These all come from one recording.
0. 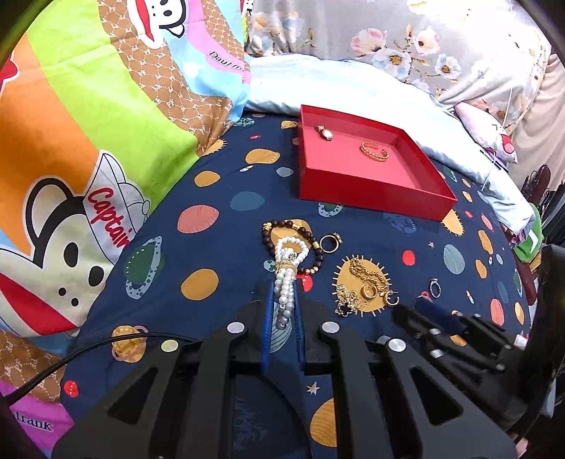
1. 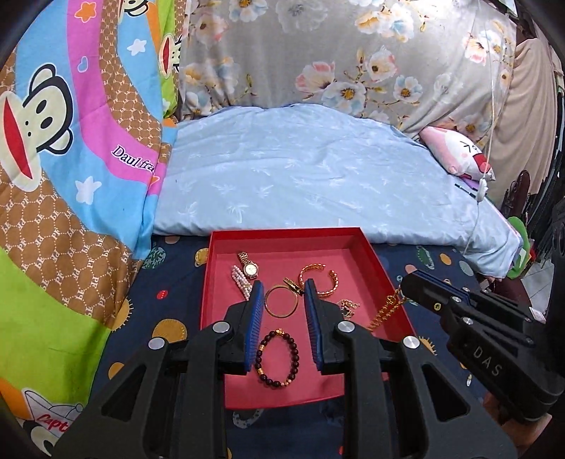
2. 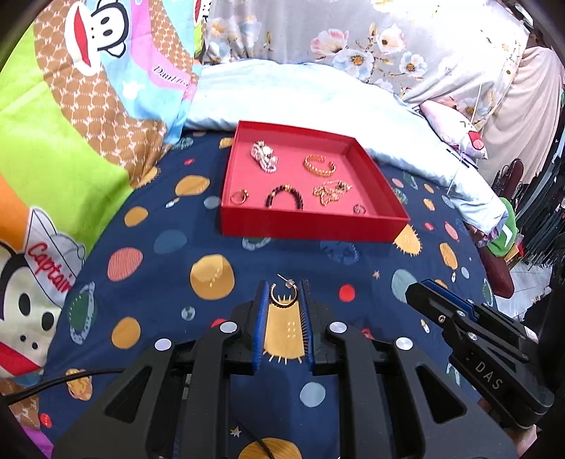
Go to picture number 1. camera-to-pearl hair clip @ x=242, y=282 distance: 29 centimeters
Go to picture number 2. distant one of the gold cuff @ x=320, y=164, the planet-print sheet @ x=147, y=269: the gold cuff
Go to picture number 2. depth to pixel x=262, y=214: 22 centimeters
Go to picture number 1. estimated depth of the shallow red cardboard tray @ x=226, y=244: 33 centimeters
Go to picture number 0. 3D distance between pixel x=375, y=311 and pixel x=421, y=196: 17 centimeters
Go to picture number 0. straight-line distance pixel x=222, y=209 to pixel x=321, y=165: 17 centimeters
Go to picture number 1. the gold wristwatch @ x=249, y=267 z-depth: 31 centimeters
